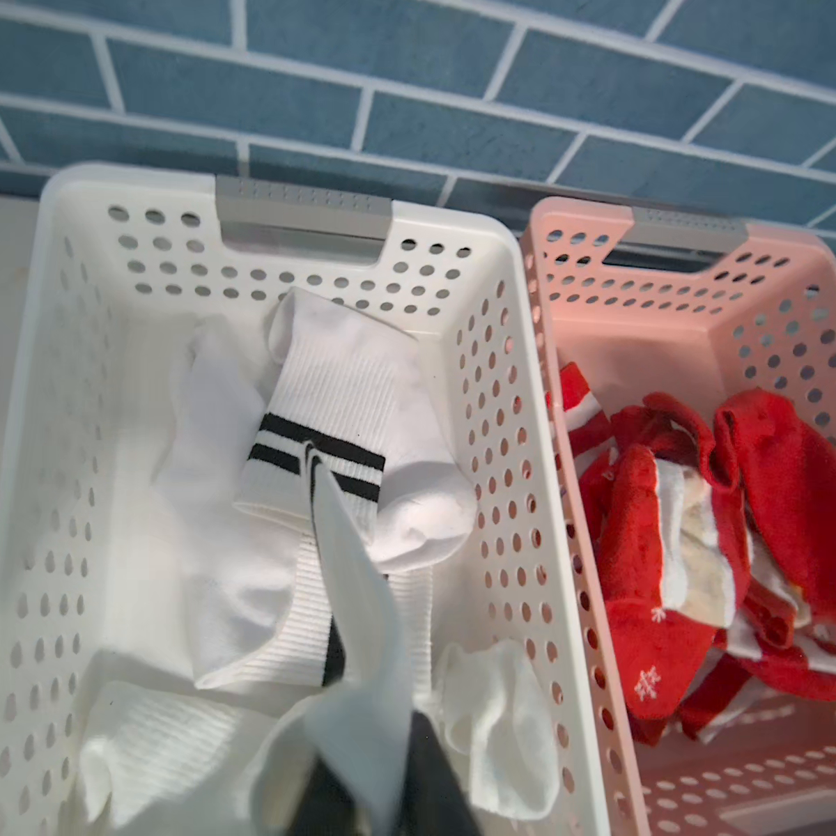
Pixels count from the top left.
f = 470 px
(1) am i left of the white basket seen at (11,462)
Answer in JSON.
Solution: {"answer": false}
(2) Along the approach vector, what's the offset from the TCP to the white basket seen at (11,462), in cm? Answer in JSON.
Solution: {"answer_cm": 7.9}
